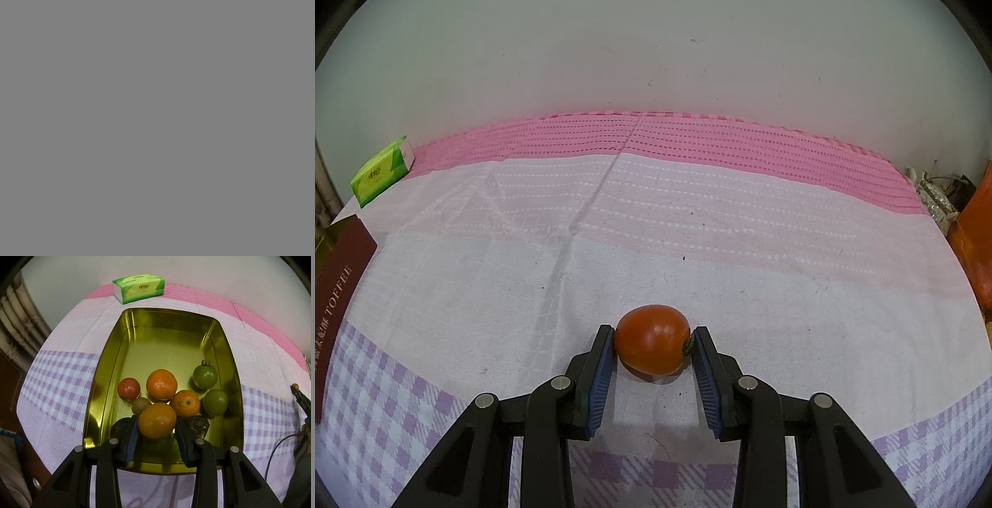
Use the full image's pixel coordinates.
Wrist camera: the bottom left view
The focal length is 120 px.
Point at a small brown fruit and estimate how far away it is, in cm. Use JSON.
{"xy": [140, 404], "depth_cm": 13.9}
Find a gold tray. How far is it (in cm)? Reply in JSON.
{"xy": [101, 380], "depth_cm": 13.9}
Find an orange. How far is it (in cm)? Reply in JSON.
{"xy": [157, 420], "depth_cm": 9.4}
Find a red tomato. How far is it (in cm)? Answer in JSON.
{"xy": [128, 389], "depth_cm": 14.2}
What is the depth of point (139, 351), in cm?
19.3
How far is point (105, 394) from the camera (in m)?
0.153
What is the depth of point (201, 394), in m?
0.167
